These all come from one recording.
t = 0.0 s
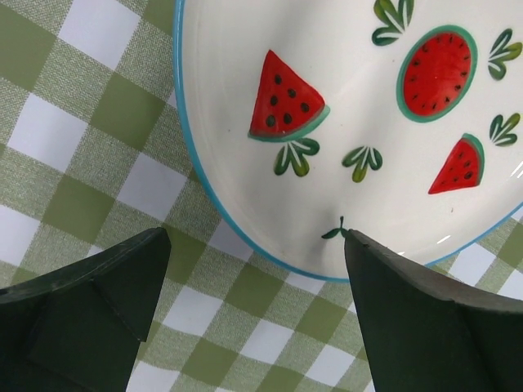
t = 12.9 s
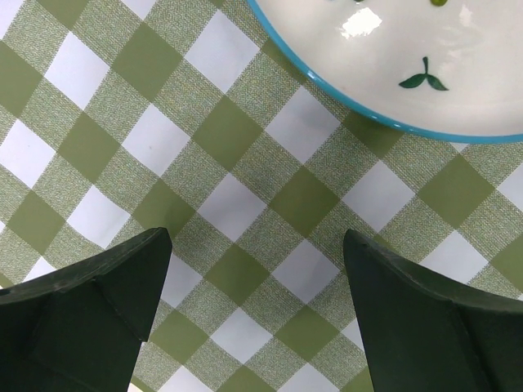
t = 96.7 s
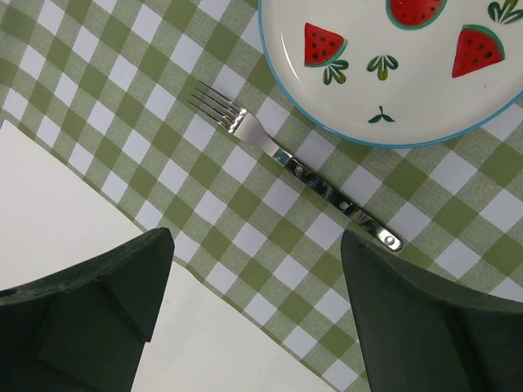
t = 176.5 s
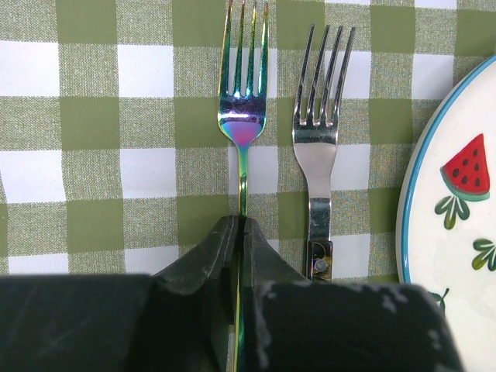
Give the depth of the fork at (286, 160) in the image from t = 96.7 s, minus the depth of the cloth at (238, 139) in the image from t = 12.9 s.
12.1 cm
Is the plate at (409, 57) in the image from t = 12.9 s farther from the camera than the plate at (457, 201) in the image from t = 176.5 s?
no
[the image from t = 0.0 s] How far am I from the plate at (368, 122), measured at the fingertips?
7.6 cm
